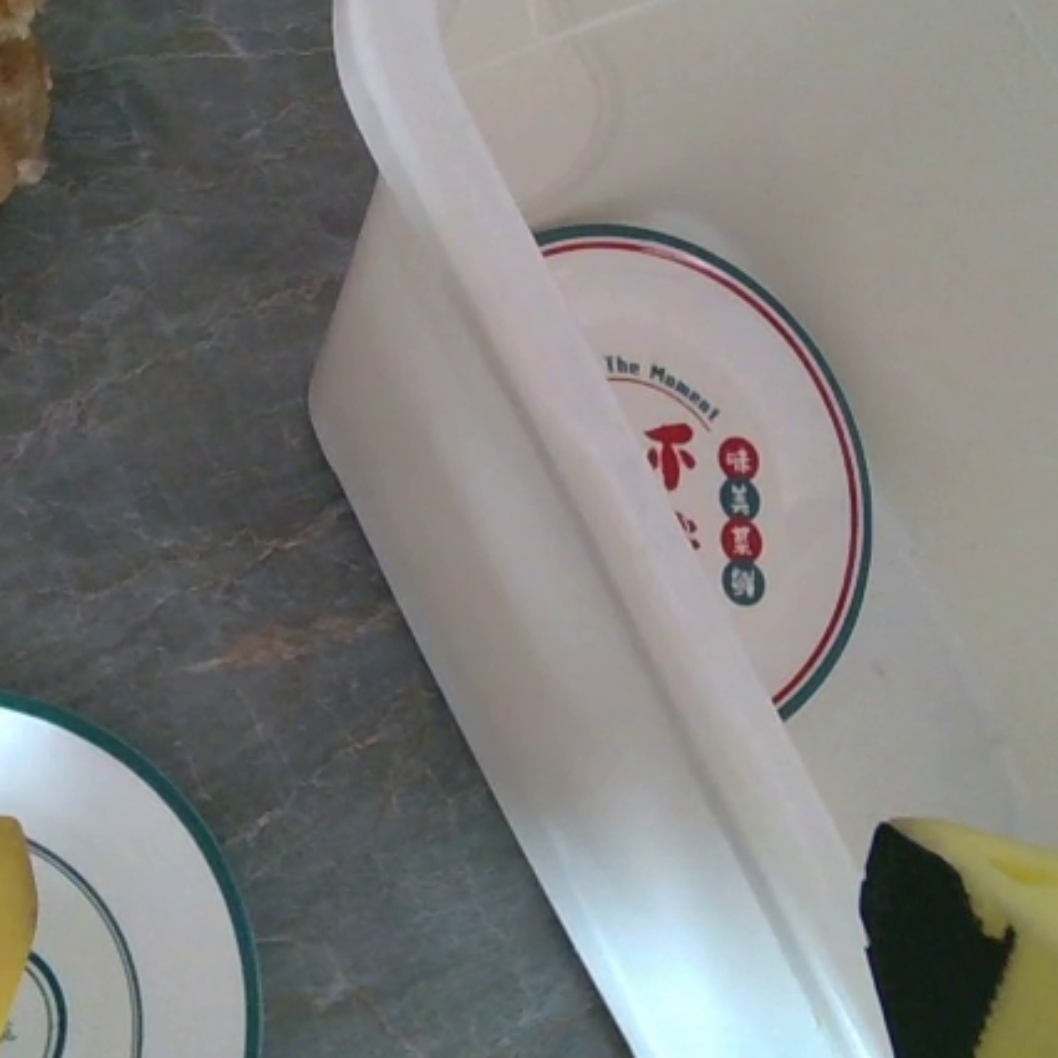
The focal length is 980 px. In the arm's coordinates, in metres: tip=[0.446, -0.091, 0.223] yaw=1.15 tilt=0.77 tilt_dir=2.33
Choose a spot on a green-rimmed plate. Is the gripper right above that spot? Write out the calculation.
Green-rimmed plate: at (140, 909)
Going straight down, the gripper lands at: (200, 798)
Error right in the image ≈ -0.016 m
Error up in the image ≈ -0.029 m
Image right, in the arm's axes = (cos(yaw), sin(yaw)) = (cos(1.15), sin(1.15)) = (0.408, 0.913)
Image up, in the arm's axes = (-sin(yaw), cos(yaw)) = (-0.913, 0.408)
Move = error right × image right + error up × image up = -0.016 × (0.408, 0.913) + (-0.029) × (-0.913, 0.408) = (0.020, -0.026) m
Target = tip + move = (0.446, -0.091) + (0.020, -0.026) = (0.466, -0.117) m
Length of the move = √(0.020² + (-0.026)²) = 0.033 m
Lined up (within 0.02 m)? 0.033 ≥ 0.02, so no
